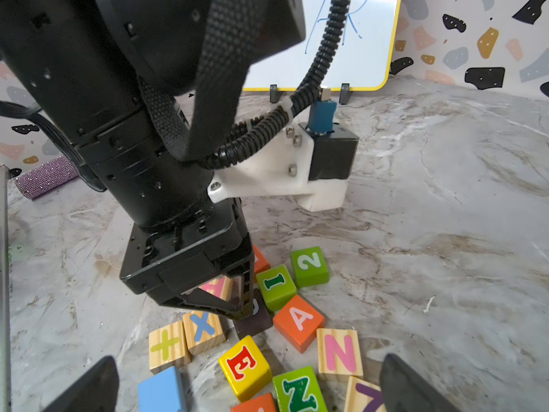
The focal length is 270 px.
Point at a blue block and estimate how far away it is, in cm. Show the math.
Pixel: (163, 406)
Edges: (139, 406), (183, 396)
Apparent size = √((183 - 139)² + (406 - 396)²) = 45 px
Actual size ≈ 3.2 cm
Depth = focal length × actual size / apparent size = 270 × 3.2 / 45 = 19.2 cm
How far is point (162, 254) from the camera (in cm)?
13.6
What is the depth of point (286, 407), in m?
0.171
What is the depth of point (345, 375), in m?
0.184
